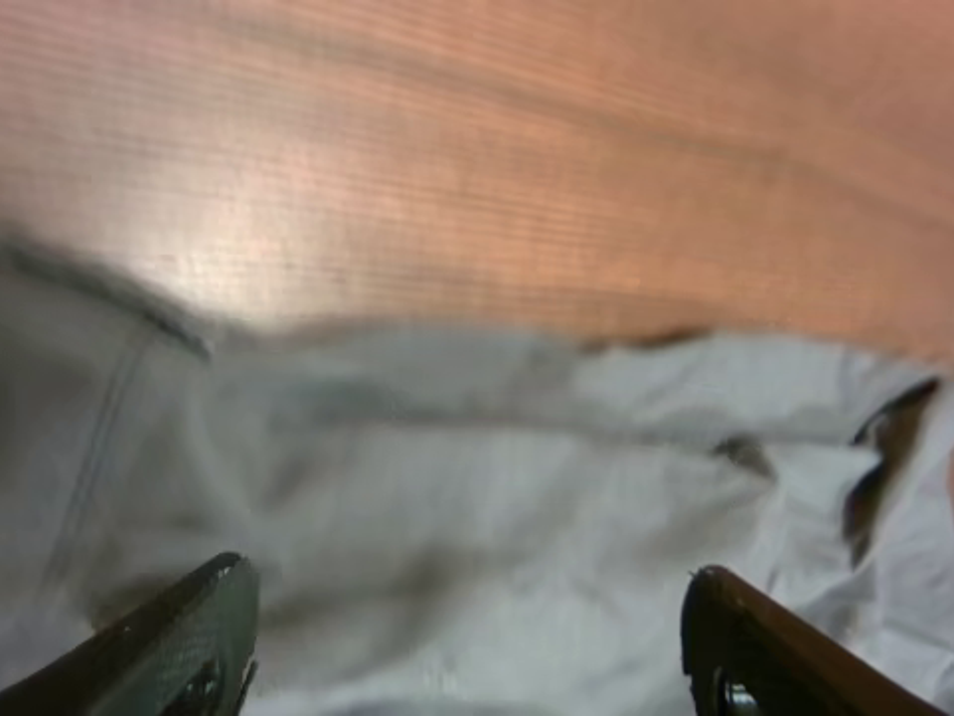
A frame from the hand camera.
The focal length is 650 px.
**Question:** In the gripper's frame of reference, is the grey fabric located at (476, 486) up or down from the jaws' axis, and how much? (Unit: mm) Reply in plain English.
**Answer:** Go 69 mm down.

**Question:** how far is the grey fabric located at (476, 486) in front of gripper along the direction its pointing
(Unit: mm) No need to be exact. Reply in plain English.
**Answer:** Roughly 116 mm.

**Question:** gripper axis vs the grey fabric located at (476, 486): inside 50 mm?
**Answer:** Nope.

